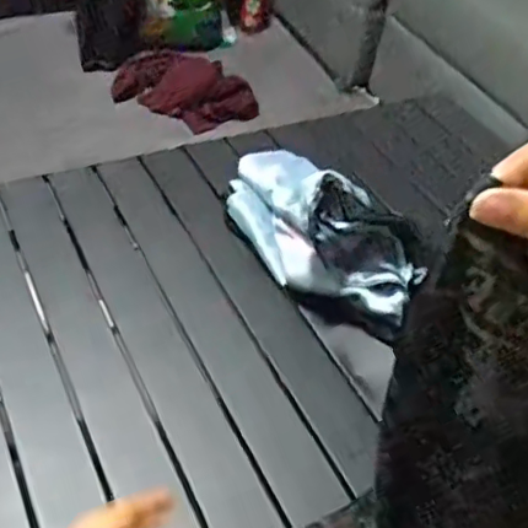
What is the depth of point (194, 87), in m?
1.688
